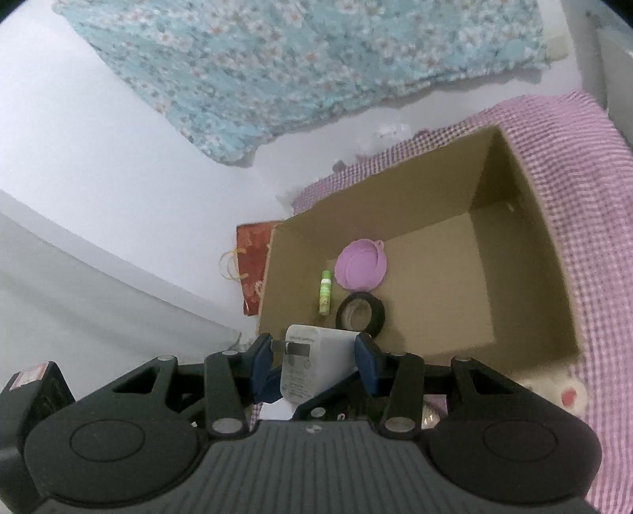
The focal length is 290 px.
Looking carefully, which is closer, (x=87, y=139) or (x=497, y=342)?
(x=497, y=342)

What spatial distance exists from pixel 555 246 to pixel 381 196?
0.203 m

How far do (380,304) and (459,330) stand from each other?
0.100 meters

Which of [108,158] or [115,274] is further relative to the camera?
[115,274]

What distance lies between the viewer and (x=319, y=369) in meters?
0.126

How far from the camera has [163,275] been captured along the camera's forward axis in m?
0.801

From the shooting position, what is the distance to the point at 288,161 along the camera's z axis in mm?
1096

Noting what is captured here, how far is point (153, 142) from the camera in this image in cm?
83.2

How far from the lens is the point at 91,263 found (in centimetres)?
80.8

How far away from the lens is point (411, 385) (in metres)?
0.072

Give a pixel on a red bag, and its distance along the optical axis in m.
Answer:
(251, 272), 0.874 m

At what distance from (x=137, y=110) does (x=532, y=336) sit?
117.7 centimetres

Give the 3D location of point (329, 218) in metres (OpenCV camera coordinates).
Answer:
(0.020, -0.063, 0.364)

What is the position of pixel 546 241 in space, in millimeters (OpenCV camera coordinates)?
(176, -21, 171)

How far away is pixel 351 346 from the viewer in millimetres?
130

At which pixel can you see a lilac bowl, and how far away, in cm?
[361, 264], 38.2 cm

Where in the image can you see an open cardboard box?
[526,222]

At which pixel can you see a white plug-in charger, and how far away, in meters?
(312, 367), 0.128 meters

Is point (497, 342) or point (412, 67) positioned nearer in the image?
point (497, 342)

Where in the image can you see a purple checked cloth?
[585,165]

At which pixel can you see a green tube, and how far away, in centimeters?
[324, 292], 40.5 centimeters

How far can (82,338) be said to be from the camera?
0.814m

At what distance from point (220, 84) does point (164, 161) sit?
0.318 m
